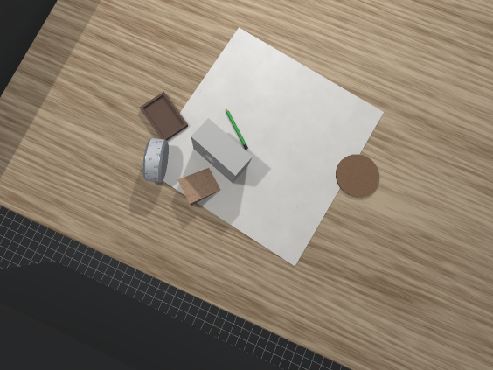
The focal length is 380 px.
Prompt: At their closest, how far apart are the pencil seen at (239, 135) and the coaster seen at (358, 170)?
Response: 19 cm

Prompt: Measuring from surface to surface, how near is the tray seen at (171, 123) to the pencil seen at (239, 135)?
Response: 9 cm

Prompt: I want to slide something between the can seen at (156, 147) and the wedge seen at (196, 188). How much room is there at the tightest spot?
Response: 3 cm

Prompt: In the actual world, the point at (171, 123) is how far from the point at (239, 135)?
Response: 15 cm

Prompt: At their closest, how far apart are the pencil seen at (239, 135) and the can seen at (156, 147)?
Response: 14 cm

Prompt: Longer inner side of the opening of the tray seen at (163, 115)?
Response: 8 cm

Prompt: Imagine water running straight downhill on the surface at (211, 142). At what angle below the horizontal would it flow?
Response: 0 degrees

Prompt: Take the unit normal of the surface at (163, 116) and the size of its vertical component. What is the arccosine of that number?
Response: 0 degrees

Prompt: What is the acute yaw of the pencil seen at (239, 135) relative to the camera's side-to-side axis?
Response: 63 degrees

